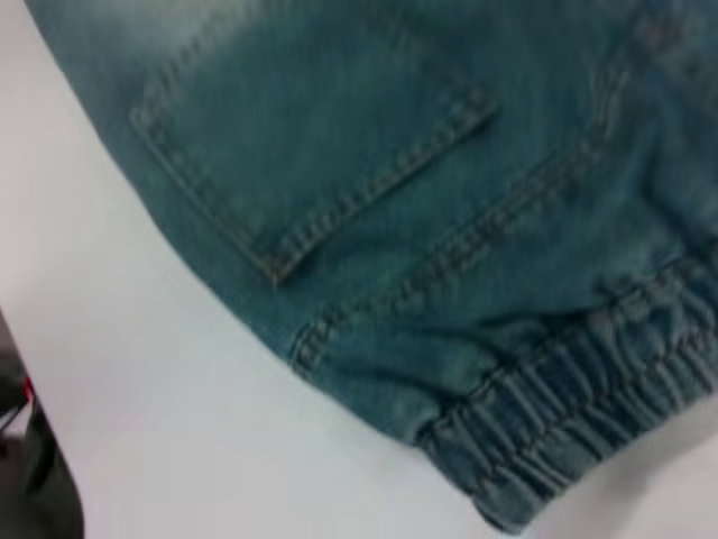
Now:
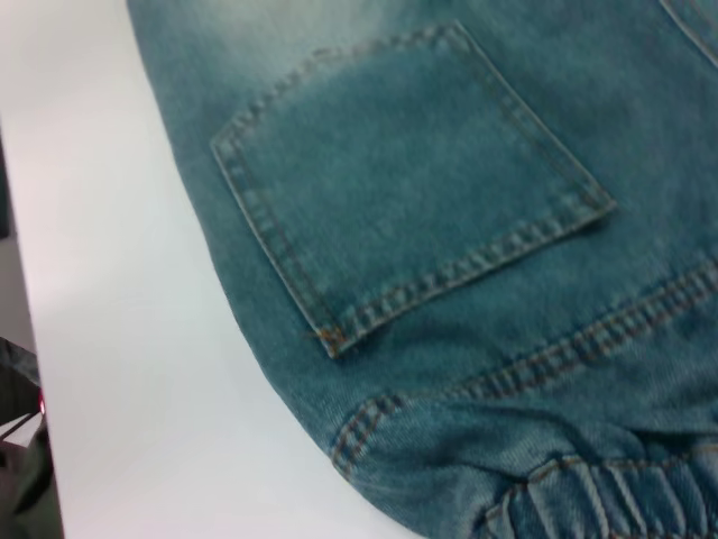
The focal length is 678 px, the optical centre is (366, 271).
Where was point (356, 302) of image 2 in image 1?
[288, 232]
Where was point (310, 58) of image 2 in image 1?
[206, 21]
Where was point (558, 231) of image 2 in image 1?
[451, 137]
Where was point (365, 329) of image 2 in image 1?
[300, 253]
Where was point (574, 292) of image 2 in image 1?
[473, 185]
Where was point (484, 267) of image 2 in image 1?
[393, 181]
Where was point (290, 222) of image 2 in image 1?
[216, 174]
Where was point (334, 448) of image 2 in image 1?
[292, 359]
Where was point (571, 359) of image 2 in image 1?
[478, 243]
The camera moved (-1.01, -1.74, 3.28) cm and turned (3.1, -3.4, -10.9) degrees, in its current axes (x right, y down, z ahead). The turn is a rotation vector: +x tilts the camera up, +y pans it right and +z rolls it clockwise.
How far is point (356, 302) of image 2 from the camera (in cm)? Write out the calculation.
Same point in image 1: (288, 232)
Lens distortion: small
With the camera's turn undone = (288, 232) rotated by (-3.1, 3.4, 10.9) degrees = (334, 258)
Shift in y = 258 - 302 = -44 px
Pixels from centre = 258 - 271 = -13 px
Depth = (focal length * move down - pixels from centre * move ahead) / shift = (678 * (-1.74) - (-13) * 3.28) / (-44) = (-1179.72 - (-42.64)) / (-44) = -1137.08 / (-44) = 25.8 cm
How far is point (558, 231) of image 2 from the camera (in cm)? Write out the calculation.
Same point in image 1: (451, 137)
Lens distortion: small
With the camera's turn undone = (451, 137) rotated by (-3.1, 3.4, 10.9) degrees = (512, 196)
Shift in x = 512 - 558 = -46 px
Pixels from centre = 512 - 366 = 146 px
Depth = (focal length * move right - pixels from centre * move ahead) / shift = (678 * (-1.01) - 146 * 3.28) / (-46) = (-684.78 - 478.88) / (-46) = -1163.66 / (-46) = 25.3 cm
